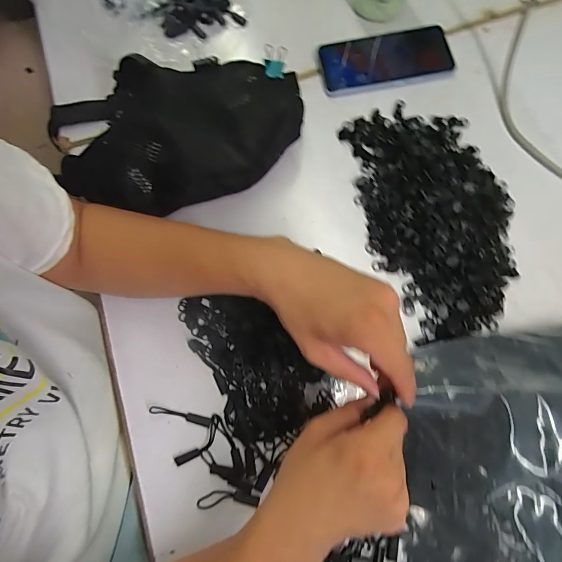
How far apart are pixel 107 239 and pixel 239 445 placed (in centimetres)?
22.5

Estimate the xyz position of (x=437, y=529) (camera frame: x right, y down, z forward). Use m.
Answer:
(0.139, 0.222, 0.322)

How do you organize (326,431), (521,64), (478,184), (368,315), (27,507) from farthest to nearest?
1. (521,64)
2. (478,184)
3. (27,507)
4. (326,431)
5. (368,315)

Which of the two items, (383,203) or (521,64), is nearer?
(383,203)

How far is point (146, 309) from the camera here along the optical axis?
0.381m

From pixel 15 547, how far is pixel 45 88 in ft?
5.651

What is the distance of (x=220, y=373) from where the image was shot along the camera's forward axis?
362 mm

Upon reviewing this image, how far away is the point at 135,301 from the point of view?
0.381m

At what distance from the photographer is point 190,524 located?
0.330m

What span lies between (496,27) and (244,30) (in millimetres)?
325

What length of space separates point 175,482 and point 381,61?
1.726 feet

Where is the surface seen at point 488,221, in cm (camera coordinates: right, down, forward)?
(22.4, -6.5, 39.1)

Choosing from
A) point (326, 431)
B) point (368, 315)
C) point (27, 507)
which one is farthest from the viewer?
point (27, 507)

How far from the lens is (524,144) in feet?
1.388

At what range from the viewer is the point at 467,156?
0.414 meters

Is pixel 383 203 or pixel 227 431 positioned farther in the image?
pixel 383 203

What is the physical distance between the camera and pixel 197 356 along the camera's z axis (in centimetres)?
36.9

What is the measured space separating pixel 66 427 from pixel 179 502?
0.404 ft

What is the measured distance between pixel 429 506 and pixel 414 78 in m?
0.462

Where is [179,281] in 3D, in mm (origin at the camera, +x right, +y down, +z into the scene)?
(-86, 1, 307)

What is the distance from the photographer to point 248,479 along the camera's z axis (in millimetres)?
334

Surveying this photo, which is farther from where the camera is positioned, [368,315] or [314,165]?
[314,165]

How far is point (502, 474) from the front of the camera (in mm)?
262
